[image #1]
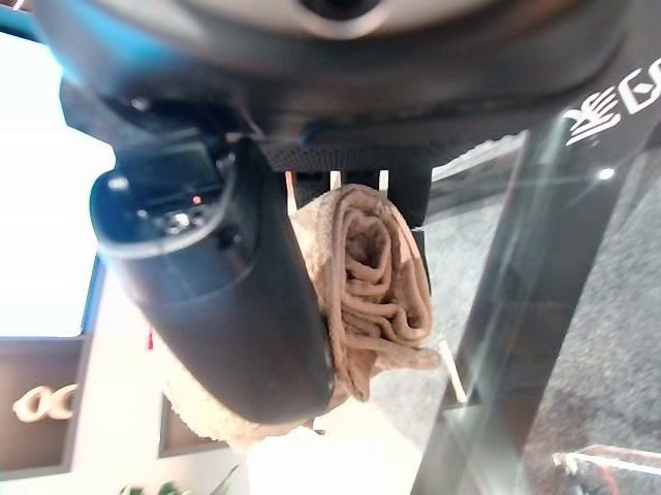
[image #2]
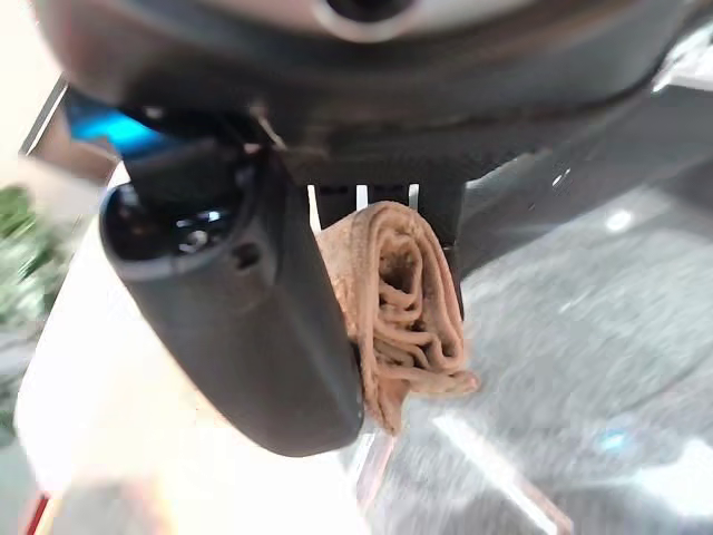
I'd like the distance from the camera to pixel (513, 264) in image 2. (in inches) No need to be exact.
7 in

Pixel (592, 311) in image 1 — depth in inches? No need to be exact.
7 in

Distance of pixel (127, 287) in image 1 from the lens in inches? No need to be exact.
2 in

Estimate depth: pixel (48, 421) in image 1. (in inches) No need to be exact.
39 in

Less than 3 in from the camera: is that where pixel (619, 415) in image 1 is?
No

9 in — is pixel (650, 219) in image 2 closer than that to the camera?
Yes

